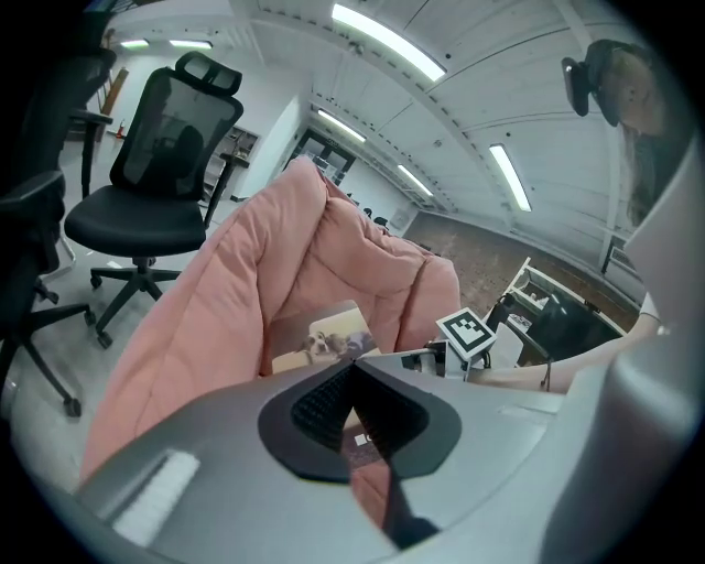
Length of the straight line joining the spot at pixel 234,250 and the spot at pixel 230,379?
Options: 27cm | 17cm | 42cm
17cm
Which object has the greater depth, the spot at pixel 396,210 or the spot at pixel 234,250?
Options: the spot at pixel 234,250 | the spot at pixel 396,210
the spot at pixel 396,210
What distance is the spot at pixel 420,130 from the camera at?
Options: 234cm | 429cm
234cm
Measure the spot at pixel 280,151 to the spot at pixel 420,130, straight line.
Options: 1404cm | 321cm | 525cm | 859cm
321cm
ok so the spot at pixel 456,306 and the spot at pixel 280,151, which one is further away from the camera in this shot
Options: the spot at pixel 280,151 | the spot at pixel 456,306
the spot at pixel 280,151
